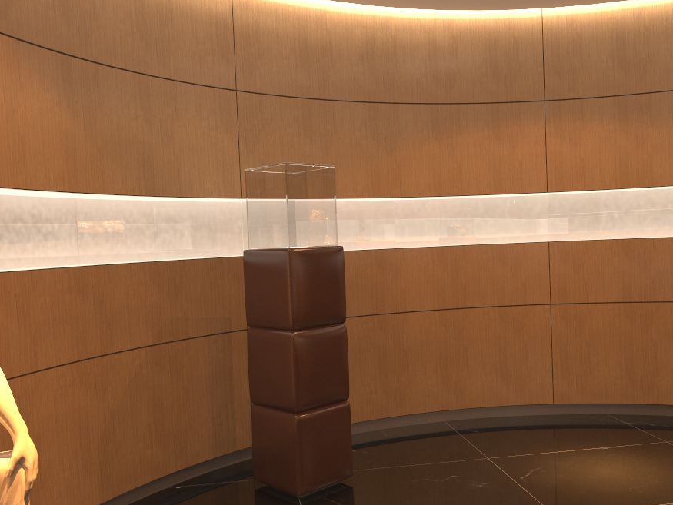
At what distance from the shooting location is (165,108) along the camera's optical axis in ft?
14.2

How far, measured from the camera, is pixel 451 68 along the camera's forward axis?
5.53 m

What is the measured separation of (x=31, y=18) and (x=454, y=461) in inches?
145

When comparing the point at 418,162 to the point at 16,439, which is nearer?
the point at 16,439

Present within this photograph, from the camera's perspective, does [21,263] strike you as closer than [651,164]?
Yes

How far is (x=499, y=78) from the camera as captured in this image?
5.57m

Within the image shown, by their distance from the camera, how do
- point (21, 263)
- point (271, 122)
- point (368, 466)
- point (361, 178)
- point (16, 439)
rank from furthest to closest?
point (361, 178)
point (271, 122)
point (368, 466)
point (21, 263)
point (16, 439)

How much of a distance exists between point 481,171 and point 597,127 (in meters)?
0.99

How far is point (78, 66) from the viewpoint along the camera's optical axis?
3786mm

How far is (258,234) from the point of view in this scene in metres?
4.20

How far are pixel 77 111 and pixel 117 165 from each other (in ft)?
1.27

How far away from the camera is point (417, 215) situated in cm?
548

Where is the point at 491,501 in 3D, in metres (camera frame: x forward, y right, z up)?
(3.88, 0.89, -1.43)

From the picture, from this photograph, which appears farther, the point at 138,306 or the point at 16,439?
the point at 138,306

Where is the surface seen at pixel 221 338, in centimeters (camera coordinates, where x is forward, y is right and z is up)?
(462, -78, -59)

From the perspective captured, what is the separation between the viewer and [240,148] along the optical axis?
4.76m

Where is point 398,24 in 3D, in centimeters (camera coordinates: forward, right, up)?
(542, 49, 180)

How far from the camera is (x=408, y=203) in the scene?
5.46 metres

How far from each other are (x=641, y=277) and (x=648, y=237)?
0.33 meters

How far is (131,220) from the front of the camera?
4088mm

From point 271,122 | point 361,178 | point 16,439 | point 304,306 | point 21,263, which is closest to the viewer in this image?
point 16,439

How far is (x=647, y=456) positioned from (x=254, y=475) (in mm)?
2614

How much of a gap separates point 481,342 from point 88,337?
10.4ft
